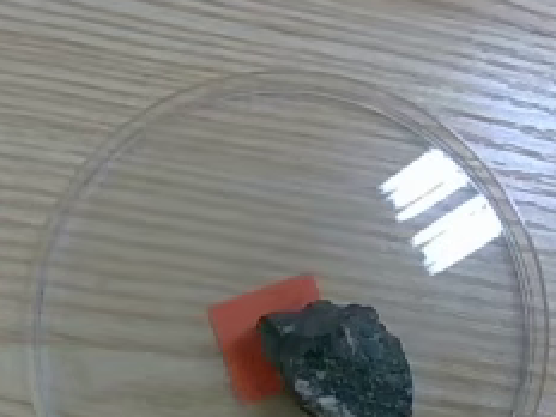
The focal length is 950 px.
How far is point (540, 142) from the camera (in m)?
0.185
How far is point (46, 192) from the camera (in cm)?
18.3
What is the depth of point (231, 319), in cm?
18.1
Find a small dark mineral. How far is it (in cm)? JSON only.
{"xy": [343, 367], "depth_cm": 16.0}
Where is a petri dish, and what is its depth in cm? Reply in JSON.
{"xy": [257, 180], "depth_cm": 18.4}
